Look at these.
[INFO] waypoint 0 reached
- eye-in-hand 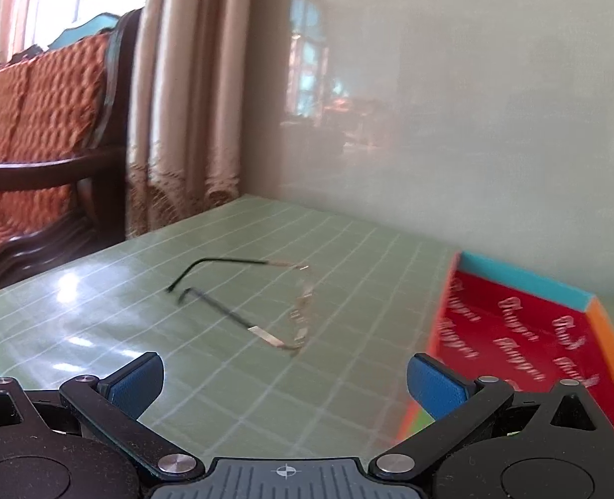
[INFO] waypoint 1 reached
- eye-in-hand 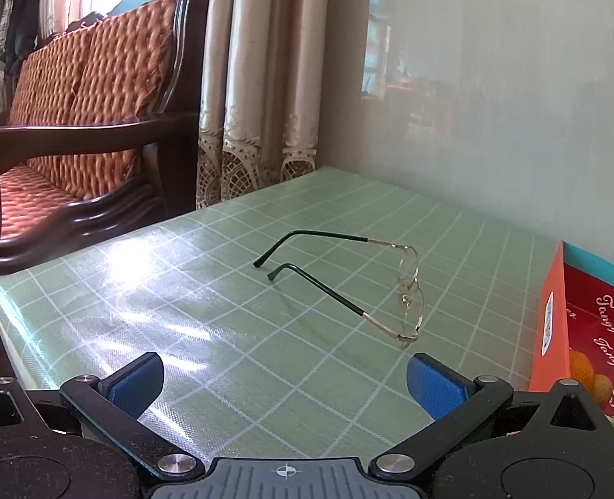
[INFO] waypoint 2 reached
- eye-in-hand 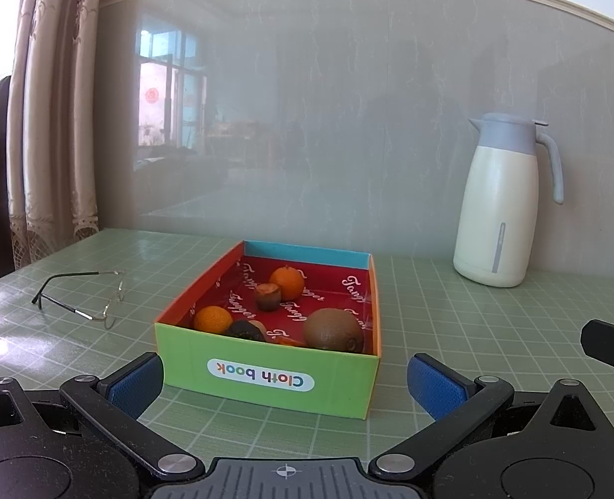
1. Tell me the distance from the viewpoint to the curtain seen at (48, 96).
22.5 inches
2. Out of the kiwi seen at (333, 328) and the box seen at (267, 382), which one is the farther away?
The kiwi
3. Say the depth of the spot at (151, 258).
21.4 inches
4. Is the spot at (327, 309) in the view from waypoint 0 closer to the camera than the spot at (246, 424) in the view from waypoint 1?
No
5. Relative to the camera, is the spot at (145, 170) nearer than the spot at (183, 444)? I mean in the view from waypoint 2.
No
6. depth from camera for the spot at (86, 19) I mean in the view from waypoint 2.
22.1 inches
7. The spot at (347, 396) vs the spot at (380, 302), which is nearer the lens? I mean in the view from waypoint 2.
The spot at (347, 396)
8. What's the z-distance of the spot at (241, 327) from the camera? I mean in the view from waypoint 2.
11.9 inches
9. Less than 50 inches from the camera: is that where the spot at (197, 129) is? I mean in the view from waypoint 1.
Yes
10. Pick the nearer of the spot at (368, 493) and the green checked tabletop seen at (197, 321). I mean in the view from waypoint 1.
The spot at (368, 493)
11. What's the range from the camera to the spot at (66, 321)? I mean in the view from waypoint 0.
9.9 inches
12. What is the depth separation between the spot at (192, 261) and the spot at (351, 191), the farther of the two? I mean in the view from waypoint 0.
9.7 inches
